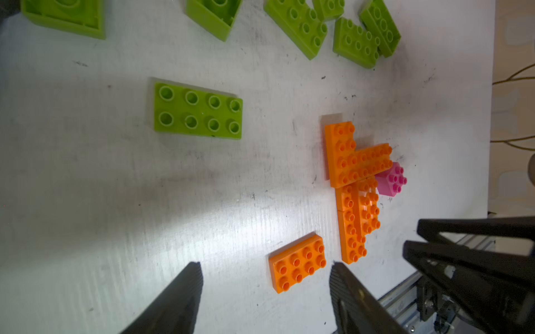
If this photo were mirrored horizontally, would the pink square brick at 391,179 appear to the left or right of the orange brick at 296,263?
left
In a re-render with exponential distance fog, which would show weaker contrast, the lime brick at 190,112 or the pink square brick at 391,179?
the pink square brick
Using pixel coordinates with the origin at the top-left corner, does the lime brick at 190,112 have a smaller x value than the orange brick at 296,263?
yes
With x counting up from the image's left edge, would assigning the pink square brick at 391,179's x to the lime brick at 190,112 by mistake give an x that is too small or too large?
too large
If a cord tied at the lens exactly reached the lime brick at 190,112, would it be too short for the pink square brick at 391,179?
yes
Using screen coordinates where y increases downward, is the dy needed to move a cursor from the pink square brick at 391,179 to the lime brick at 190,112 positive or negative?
negative
